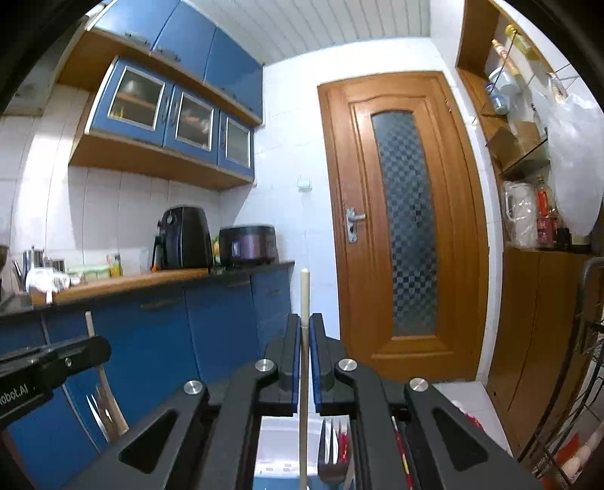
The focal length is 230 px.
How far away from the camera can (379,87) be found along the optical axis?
106.1 cm

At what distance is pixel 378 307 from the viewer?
46.63 inches

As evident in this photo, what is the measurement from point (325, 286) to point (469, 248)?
84.3 centimetres

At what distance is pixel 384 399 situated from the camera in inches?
2.38

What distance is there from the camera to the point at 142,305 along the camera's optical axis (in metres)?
0.506

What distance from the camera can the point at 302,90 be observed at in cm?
125.4

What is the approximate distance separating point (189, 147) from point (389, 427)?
3.797 feet

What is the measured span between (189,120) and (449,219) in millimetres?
1398

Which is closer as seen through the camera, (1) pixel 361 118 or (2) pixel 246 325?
(2) pixel 246 325

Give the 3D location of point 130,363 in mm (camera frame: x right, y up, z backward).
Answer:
(-452, -268, -439)

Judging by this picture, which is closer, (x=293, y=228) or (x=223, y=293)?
(x=223, y=293)

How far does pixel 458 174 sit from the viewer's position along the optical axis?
971 mm

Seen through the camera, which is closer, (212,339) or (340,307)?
(212,339)

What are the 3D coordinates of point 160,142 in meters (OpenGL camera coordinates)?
(-0.590, 0.496, -0.730)

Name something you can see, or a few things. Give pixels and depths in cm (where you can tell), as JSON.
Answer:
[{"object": "holder", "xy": [279, 456], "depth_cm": 22.5}, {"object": "fork", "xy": [332, 460]}, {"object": "wire rack", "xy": [581, 396]}]

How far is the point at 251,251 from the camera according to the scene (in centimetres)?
113.3

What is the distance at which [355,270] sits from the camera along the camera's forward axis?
3.987 ft

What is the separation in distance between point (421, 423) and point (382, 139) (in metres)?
1.351
